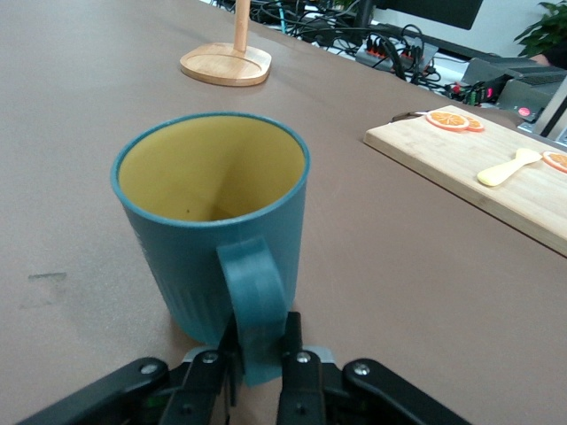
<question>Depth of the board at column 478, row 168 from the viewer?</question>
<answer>It's 38.6 cm away.</answer>
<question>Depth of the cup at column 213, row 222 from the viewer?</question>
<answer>It's 11.2 cm away.</answer>
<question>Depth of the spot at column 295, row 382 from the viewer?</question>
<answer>It's 10.2 cm away.</answer>
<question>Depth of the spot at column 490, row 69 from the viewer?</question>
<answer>It's 72.5 cm away.</answer>
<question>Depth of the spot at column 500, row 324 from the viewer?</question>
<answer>It's 23.5 cm away.</answer>
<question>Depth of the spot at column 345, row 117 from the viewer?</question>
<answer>It's 48.7 cm away.</answer>
